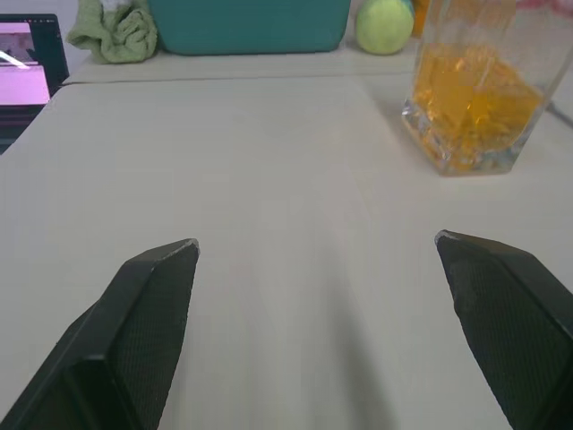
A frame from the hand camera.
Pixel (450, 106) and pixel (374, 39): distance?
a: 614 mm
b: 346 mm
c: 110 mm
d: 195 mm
d
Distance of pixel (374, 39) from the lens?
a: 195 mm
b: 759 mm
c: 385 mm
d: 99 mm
c
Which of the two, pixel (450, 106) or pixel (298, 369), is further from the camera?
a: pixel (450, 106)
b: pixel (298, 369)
a
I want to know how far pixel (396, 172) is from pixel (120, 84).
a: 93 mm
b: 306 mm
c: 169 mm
b
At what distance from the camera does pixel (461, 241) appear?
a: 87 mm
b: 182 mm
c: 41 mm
a
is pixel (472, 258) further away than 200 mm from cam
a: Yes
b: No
b
